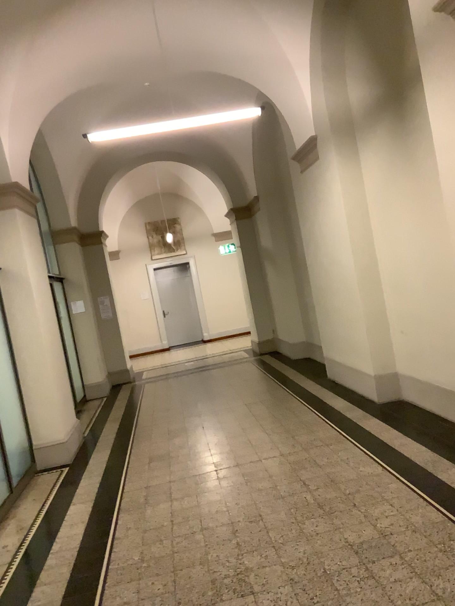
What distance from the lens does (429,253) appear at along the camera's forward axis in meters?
4.34

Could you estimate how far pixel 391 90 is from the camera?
14.2 ft

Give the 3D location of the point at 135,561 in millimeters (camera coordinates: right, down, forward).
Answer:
(-553, 1604, 3061)

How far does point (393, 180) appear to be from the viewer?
4602 mm

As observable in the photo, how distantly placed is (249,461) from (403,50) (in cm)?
360

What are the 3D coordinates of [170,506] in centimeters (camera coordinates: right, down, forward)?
(-41, 155, 372)

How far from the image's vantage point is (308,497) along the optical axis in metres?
3.48

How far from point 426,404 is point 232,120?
3.19 meters

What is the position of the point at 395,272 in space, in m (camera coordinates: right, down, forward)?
(1.62, -0.23, 4.84)

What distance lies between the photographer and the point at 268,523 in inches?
127

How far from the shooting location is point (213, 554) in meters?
2.98

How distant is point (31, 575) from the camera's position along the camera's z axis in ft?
10.3

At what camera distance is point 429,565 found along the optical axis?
253 cm

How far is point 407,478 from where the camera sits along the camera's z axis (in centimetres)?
349

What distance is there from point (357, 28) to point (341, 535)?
4.16 m

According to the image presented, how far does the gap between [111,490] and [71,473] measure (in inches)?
33.5
